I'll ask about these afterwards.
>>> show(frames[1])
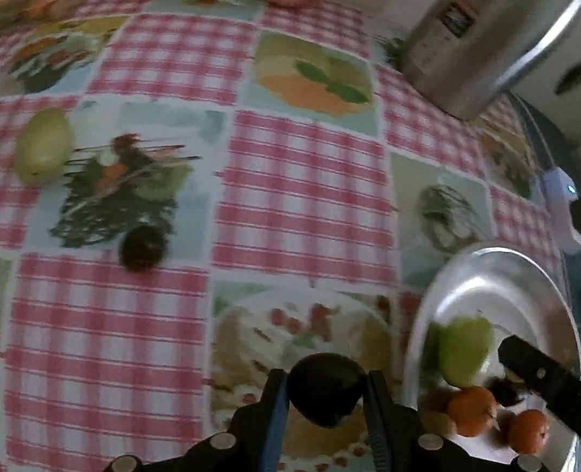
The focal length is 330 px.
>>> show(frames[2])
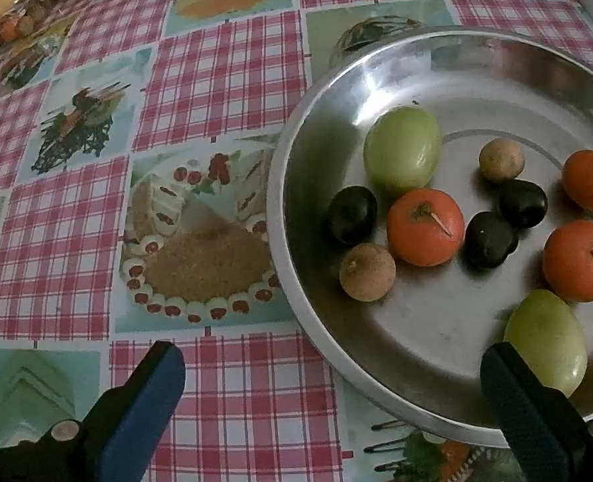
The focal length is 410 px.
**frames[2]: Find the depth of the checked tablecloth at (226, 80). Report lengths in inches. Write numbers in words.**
Eleven inches.

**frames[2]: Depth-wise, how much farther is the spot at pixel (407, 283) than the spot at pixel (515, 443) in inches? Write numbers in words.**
Five inches.

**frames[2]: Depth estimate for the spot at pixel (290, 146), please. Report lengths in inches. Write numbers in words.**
Eight inches.

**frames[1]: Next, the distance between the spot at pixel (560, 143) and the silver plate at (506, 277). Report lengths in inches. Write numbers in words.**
Seventeen inches.

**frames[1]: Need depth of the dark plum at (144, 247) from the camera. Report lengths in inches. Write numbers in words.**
Six inches.

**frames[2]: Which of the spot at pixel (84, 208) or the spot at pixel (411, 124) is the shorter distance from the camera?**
The spot at pixel (411, 124).

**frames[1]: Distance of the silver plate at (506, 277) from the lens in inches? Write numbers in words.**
Nine inches.

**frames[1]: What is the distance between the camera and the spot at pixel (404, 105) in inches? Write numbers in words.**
Twelve inches.

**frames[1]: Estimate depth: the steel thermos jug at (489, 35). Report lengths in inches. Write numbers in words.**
Nine inches.

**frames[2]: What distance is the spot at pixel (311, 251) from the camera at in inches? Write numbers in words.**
Seven inches.

